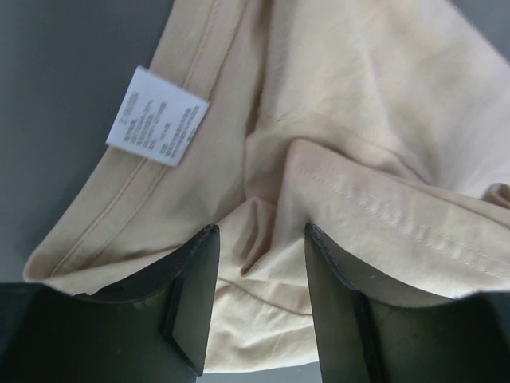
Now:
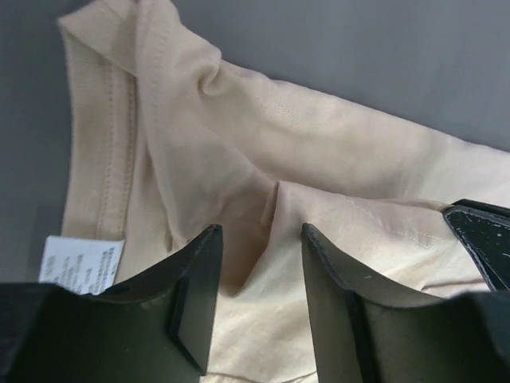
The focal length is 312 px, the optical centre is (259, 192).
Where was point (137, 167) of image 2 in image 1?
[246, 19]
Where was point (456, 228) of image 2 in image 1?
out of view
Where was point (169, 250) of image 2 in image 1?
[248, 135]
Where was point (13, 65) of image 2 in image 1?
out of view
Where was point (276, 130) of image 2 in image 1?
[393, 25]
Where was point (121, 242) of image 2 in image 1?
[206, 105]
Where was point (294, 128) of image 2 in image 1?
[410, 30]
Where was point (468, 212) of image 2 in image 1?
out of view
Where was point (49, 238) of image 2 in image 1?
[137, 68]
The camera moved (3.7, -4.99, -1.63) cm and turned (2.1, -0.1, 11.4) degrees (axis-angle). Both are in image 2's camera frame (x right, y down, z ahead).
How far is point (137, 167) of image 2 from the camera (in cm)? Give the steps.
Match in image 1: (246, 19)
Lens distortion: small
Without the rotation = (246, 19) rotated by (-2.1, 0.1, -11.4) degrees = (215, 39)
Disparity in y = 39 - 167 = -128 px
Pixels from centre = 39 - 192 = -153 px
Depth = (focal length × move down - pixels from centre × move ahead) / disparity = (312 × (-4.99) - (-153) × (-1.63)) / (-128) = (-1556.88 - 249.39) / (-128) = -1806.27 / (-128) = 14.1 cm
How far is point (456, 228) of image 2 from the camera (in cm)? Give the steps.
Match in image 1: out of view, so can't triangulate
Estimated depth ≈ 18.3 cm
